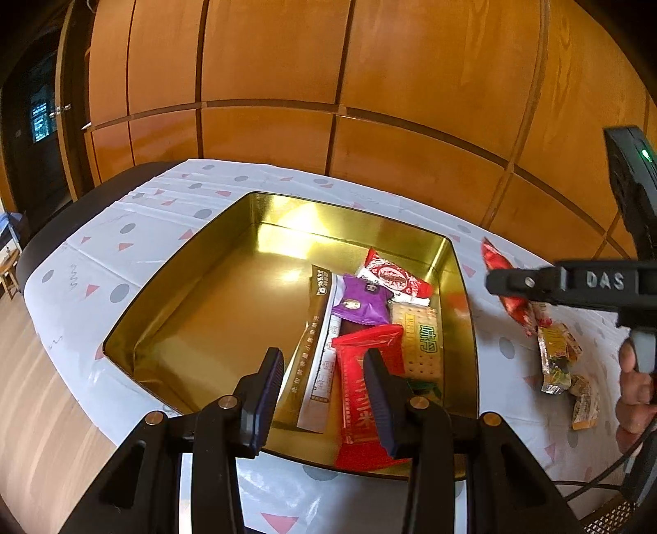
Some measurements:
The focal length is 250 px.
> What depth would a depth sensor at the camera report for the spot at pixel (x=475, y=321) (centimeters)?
26.6 cm
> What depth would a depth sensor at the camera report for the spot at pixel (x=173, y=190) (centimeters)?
43.0 cm
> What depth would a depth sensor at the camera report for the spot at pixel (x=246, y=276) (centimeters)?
27.5 cm
